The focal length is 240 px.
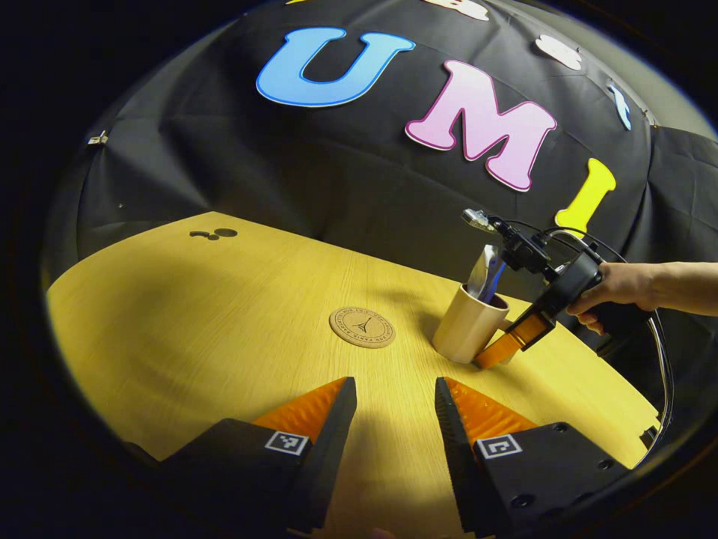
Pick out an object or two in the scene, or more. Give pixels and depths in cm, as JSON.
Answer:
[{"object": "round coaster", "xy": [361, 327], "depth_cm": 30.2}, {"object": "table", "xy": [207, 314], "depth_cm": 22.6}]

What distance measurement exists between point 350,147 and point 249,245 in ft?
1.00

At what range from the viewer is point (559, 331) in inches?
19.92

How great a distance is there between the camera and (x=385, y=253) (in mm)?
597

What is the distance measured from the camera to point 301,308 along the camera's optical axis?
30.7 centimetres

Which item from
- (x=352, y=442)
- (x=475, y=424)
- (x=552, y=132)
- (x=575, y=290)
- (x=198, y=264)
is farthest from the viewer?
(x=552, y=132)

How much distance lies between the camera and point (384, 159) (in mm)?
464

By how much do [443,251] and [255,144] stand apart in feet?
1.80

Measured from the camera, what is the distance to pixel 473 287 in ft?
0.93

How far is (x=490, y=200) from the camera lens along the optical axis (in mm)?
493

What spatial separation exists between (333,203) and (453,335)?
408mm

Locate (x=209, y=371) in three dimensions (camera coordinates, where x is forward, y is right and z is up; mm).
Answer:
(160, -135, -95)

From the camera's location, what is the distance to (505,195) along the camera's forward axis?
48.2 centimetres

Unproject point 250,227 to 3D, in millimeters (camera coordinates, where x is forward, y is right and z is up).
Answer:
(525, -263, 113)

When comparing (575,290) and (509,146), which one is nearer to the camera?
(575,290)

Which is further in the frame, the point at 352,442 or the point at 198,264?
the point at 198,264

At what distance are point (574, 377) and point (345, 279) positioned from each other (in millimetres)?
509

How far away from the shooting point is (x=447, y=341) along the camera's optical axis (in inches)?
11.25
